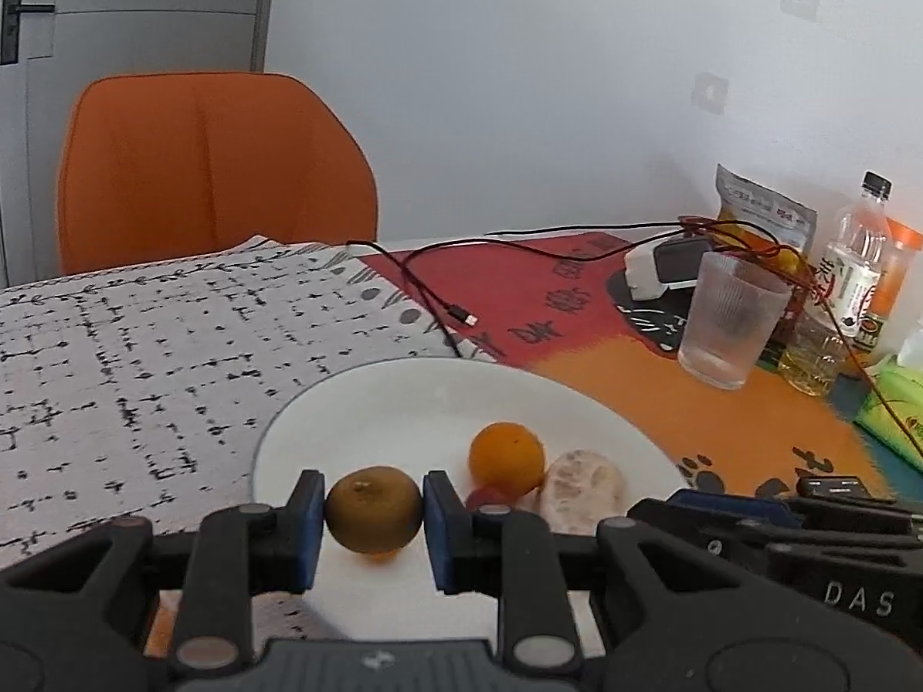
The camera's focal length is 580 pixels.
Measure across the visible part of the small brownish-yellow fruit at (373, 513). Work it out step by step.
True span: about 2.2 cm
Opposite edges: (373, 467), (373, 554)
Apparent span = 554 - 467 = 87 px
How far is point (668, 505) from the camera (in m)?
0.170
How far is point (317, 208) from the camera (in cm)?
81.5
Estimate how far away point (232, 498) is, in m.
0.260
